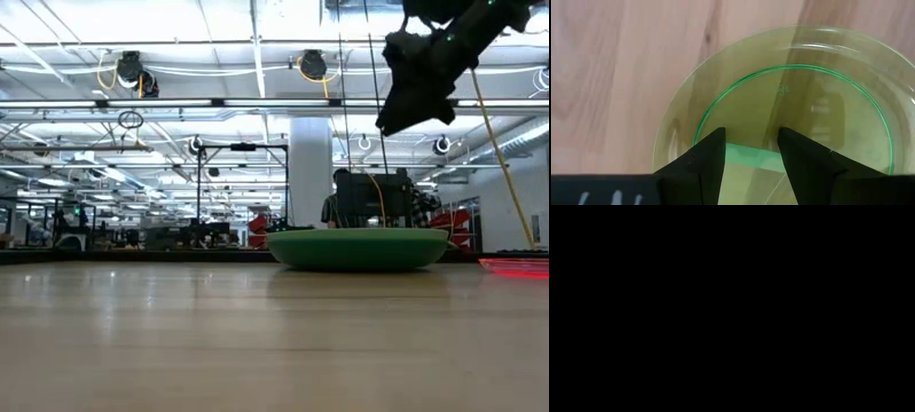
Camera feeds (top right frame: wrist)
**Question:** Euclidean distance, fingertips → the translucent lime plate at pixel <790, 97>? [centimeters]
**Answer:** ~3 centimeters

